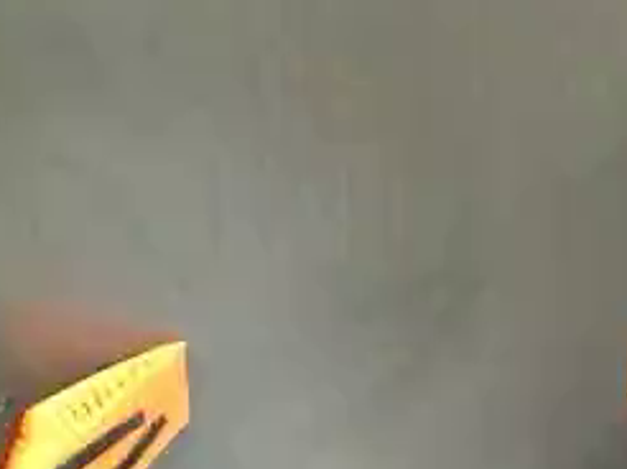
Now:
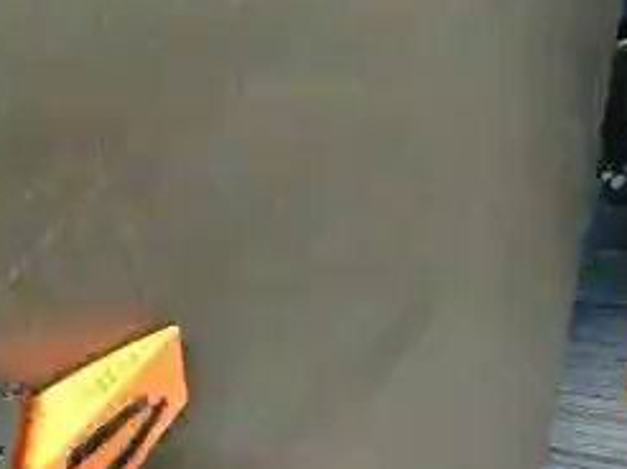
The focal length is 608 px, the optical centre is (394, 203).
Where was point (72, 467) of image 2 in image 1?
on the gripper
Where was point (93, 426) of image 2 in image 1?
on the gripper
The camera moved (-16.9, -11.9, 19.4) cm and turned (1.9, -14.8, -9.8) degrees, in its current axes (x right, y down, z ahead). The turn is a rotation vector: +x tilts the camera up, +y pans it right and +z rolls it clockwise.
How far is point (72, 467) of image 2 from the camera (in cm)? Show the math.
Match in image 1: it moves with the camera, so can't triangulate
Depth by eye ≈ 13.2 cm
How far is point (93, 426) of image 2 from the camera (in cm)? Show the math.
Match in image 1: it moves with the camera, so can't triangulate
Depth by eye ≈ 14.0 cm
